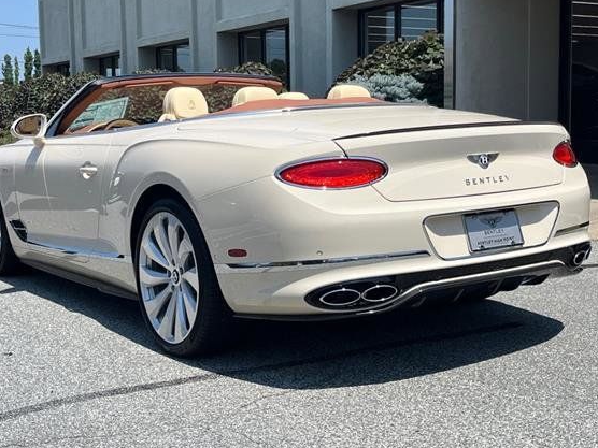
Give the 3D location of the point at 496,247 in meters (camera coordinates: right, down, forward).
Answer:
(0.90, 0.11, 3.93)

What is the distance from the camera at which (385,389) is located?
383 centimetres

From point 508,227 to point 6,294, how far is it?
3.71 m

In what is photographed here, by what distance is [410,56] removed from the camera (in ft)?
42.7

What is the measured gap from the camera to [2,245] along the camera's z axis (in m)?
6.46

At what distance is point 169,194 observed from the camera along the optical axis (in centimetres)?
433

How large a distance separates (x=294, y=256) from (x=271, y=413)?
0.66m

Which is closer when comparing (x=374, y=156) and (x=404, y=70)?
(x=374, y=156)

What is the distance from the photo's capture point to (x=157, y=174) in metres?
4.31

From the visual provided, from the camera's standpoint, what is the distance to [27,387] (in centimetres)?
407

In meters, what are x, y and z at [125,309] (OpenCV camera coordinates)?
(-1.12, 0.56, 5.56)

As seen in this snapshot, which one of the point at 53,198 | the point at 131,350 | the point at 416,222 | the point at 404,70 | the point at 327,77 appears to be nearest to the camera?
the point at 416,222

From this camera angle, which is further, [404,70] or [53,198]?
[404,70]

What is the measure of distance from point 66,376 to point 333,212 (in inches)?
63.4

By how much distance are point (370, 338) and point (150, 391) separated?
4.16 ft

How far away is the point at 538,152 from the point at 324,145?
1.18 m

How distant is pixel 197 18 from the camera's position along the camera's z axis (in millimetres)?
21342

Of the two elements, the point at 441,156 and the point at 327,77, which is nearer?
the point at 441,156

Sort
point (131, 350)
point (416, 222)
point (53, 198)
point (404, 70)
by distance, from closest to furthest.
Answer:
point (416, 222) → point (131, 350) → point (53, 198) → point (404, 70)

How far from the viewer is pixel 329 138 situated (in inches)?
150

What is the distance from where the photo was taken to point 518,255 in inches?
157

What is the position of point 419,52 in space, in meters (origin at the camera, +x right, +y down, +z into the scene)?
(1.83, -2.60, 13.00)

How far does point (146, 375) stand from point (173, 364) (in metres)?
0.18
